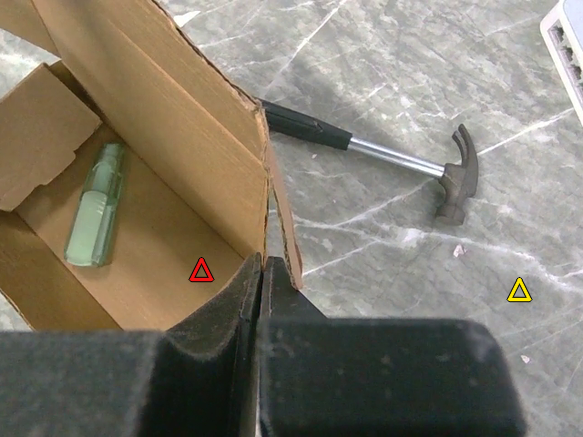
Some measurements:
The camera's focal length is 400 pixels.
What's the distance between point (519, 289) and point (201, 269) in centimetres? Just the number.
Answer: 20.7
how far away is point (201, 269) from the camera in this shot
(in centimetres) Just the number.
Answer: 26.0
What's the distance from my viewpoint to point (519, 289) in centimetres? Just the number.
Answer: 25.7
